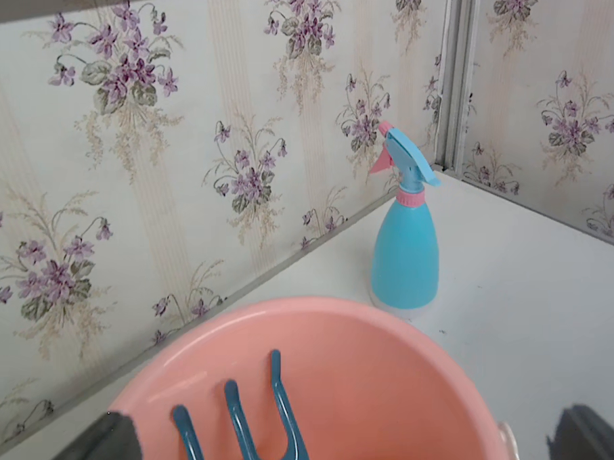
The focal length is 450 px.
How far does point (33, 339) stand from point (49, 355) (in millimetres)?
26

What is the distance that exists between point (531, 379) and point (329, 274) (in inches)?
10.46

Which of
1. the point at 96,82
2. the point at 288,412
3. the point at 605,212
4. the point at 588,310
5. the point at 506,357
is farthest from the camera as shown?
the point at 605,212

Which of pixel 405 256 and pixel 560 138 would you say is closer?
pixel 405 256

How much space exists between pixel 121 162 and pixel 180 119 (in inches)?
2.87

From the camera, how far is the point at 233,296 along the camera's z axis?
62.7 centimetres

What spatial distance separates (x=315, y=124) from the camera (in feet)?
2.078

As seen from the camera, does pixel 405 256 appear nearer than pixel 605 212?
Yes

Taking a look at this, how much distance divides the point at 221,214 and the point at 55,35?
254 mm

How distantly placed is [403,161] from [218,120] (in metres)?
0.218

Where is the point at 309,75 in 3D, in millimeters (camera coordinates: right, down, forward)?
(5, -195, 593)

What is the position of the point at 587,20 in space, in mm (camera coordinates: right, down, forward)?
(419, -292, 613)

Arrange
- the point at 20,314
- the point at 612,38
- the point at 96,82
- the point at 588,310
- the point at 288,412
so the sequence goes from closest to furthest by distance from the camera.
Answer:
1. the point at 288,412
2. the point at 96,82
3. the point at 20,314
4. the point at 588,310
5. the point at 612,38

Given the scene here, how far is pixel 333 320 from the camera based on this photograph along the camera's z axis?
1.035ft

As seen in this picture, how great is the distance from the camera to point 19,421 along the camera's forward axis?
19.69 inches

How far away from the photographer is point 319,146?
0.654m

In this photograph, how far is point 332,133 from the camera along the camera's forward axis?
0.662m

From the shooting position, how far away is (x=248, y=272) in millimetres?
636

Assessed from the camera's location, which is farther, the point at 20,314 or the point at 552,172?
the point at 552,172

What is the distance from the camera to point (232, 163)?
0.563 meters

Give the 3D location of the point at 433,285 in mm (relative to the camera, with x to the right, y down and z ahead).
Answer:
(150, 58, 533)

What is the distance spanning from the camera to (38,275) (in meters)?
0.463

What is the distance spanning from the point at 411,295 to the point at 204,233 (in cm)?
25.6
